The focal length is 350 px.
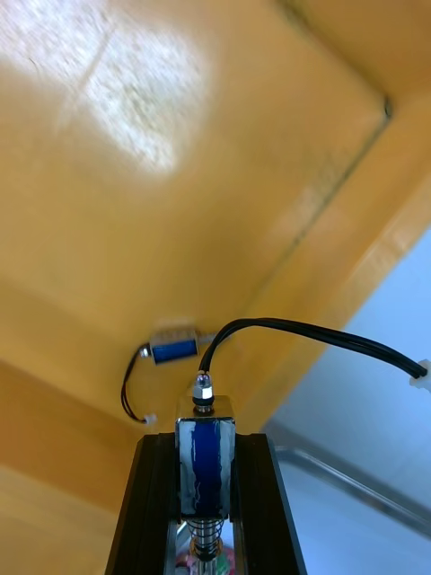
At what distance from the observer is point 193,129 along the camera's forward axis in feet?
0.657

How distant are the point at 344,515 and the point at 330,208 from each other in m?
0.257

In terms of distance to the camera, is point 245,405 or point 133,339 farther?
point 133,339

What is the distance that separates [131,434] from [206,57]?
0.244m

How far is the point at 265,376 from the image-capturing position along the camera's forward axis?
17.5 centimetres

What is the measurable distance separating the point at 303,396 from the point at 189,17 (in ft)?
0.818

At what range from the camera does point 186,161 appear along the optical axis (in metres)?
0.205

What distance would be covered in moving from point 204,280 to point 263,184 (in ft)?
0.227

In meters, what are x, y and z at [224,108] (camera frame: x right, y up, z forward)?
(0.010, 0.096, 0.198)

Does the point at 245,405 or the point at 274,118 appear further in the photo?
the point at 274,118

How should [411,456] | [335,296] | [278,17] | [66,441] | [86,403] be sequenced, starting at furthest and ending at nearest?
1. [411,456]
2. [86,403]
3. [66,441]
4. [278,17]
5. [335,296]

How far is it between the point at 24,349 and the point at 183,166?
0.157m

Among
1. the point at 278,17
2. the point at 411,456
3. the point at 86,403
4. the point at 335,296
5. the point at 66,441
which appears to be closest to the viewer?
the point at 335,296

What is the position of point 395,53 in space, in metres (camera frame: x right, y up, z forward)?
(0.095, 0.113, 0.175)

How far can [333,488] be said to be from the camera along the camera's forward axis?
0.283 meters

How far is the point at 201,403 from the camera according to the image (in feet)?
0.334

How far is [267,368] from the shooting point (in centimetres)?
17.7

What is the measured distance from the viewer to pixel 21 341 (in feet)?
0.754

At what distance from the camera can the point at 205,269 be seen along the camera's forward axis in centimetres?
22.4

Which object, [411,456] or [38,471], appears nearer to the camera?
[38,471]

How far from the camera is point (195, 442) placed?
0.095m

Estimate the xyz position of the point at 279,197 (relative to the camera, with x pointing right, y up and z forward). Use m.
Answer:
(0.044, 0.050, 0.214)

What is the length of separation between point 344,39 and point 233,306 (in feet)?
0.533
